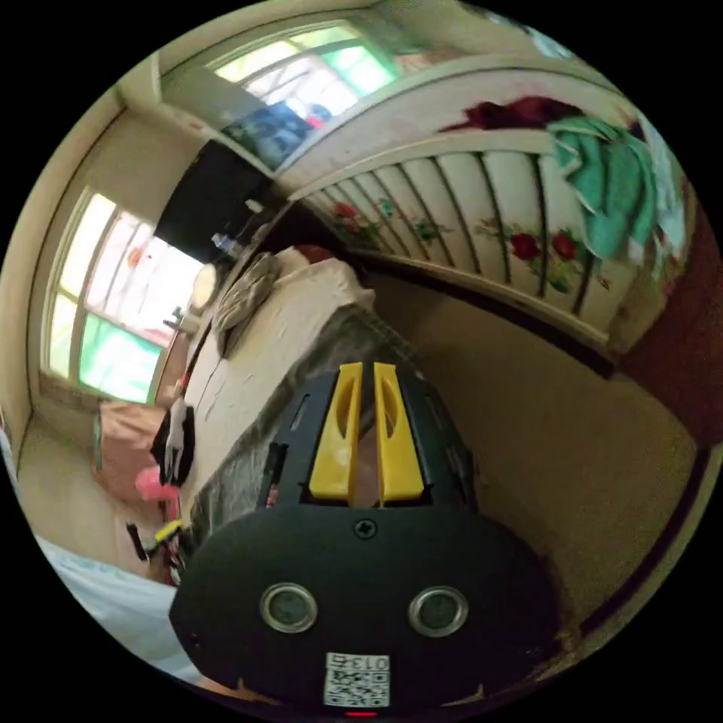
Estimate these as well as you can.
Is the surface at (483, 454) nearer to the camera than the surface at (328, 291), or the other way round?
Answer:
The surface at (328, 291).
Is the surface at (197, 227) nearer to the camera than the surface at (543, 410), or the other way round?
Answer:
The surface at (543, 410).
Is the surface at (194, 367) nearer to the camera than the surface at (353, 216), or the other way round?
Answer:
The surface at (353, 216).
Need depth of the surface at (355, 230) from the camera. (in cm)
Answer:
122.4 cm.
